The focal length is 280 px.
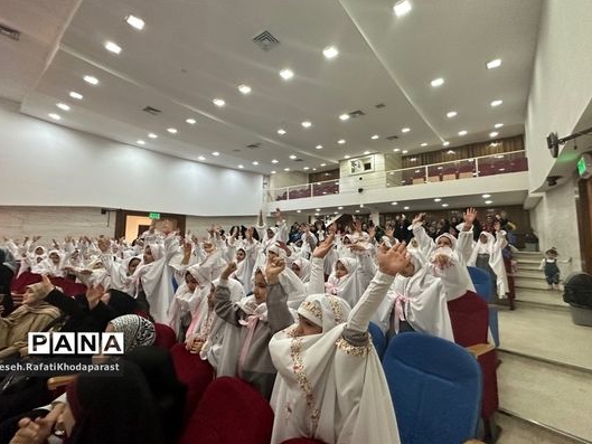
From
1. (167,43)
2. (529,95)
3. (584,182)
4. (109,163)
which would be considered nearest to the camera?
(584,182)

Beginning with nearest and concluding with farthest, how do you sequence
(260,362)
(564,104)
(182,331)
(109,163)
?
(260,362)
(182,331)
(564,104)
(109,163)

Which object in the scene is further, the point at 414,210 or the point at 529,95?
the point at 414,210

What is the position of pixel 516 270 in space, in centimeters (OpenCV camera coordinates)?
(552, 120, 676)

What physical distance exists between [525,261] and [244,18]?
8.88 meters

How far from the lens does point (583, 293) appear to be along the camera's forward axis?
3905 mm

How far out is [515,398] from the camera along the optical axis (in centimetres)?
233

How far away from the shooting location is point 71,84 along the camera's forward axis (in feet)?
24.8

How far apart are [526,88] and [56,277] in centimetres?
1208

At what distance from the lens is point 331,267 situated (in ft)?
16.7

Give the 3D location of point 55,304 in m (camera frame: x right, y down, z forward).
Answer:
(-1.96, 0.67, 2.29)

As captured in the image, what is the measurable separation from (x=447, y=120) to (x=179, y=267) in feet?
34.2

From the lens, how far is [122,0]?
15.9 ft

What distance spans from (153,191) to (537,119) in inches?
557

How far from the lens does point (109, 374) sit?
1091mm

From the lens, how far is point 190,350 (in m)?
2.12

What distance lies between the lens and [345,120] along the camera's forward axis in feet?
32.9

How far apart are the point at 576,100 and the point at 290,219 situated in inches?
618

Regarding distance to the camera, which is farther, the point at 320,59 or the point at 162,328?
the point at 320,59

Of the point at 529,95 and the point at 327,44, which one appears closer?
the point at 327,44

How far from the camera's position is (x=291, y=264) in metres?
4.09

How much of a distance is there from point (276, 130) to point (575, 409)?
417 inches

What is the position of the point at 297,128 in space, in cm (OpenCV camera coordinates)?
(5, -367, 1074)
